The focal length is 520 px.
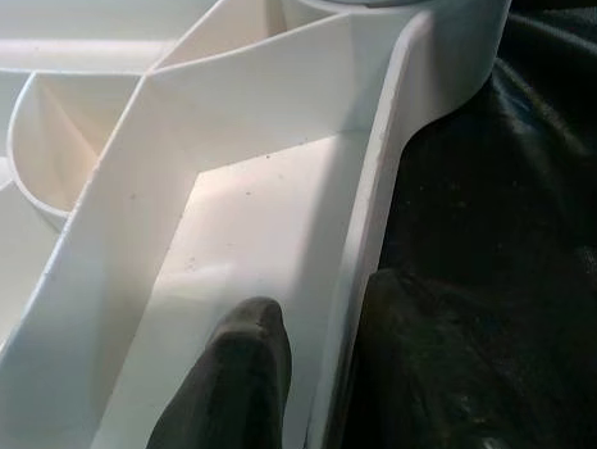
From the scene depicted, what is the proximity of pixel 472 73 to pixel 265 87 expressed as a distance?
0.052 m

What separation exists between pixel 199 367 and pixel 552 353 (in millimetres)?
68

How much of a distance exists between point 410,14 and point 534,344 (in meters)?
0.073

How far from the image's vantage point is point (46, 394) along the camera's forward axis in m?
0.102

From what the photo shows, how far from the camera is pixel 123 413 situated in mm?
115

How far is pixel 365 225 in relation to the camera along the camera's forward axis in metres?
0.094

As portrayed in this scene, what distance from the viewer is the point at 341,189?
138 mm

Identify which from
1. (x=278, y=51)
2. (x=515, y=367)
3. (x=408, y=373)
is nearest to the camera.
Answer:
(x=408, y=373)

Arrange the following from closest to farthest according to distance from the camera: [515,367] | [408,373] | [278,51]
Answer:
[408,373] → [515,367] → [278,51]

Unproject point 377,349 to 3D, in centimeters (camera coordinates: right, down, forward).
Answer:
(1.2, 2.0, 8.1)

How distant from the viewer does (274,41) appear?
0.414ft

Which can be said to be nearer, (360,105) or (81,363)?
(81,363)

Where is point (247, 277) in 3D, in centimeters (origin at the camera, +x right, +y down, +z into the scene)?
(-1.3, 1.4, 13.0)

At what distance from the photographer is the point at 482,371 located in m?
0.066

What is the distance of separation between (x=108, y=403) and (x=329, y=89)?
9.5 centimetres

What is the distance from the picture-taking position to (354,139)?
0.146 metres

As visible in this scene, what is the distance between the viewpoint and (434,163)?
128 millimetres

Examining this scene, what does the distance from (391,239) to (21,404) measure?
0.277 ft

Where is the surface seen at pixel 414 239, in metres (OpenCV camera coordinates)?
(0.026, 0.004, 0.120)

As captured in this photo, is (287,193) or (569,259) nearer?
(569,259)

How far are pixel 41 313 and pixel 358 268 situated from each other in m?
0.064

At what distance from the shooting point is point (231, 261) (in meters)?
0.135

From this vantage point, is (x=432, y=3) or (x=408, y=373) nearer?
(x=408, y=373)
